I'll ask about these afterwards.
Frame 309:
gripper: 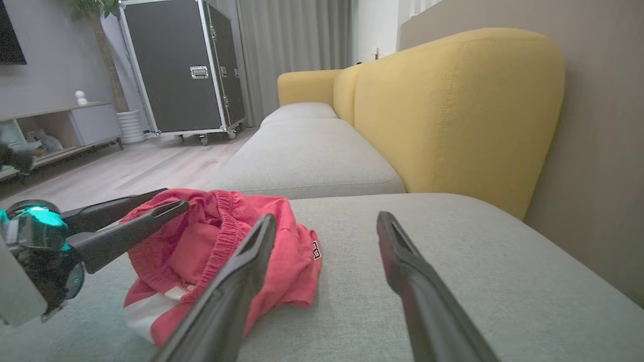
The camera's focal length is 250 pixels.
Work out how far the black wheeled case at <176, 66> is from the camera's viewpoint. The black wheeled case at <176, 66> sits about 2.25 metres away.
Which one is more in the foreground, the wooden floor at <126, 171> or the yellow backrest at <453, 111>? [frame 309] Looks like the yellow backrest.
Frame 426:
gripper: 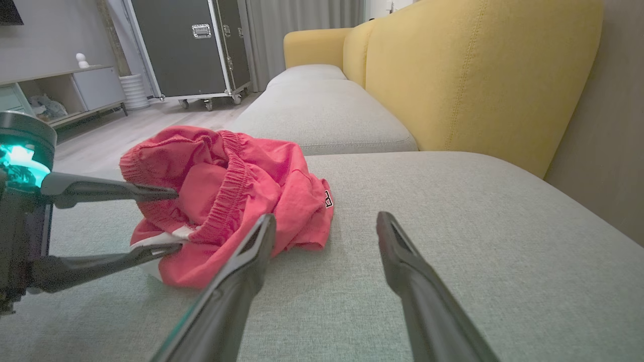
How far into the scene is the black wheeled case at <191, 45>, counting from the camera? 2.20 metres.
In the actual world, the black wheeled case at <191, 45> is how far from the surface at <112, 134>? Roughly 1.04 metres in a straight line.
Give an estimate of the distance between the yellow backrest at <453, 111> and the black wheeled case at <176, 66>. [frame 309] Close to 2.59 metres.
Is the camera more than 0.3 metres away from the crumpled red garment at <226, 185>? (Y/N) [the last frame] N
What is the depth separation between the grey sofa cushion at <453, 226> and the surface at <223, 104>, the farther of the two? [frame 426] Just about 2.45 metres.
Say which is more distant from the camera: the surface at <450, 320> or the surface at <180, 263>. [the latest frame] the surface at <180, 263>
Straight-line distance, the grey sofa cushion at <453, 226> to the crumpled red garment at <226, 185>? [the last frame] I get 0.23 metres.
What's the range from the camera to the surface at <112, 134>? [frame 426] 2.00 metres or so.
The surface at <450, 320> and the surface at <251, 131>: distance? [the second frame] Estimated: 0.68 metres.
